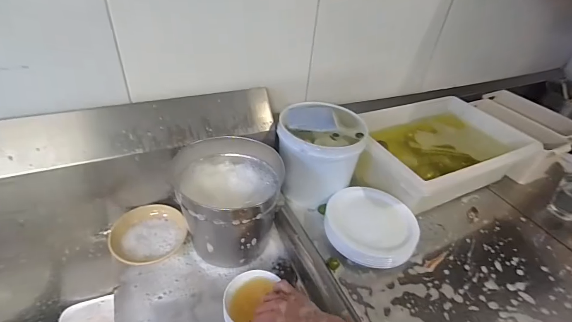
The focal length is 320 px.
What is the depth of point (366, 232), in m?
0.647
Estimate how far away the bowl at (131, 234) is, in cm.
65.1
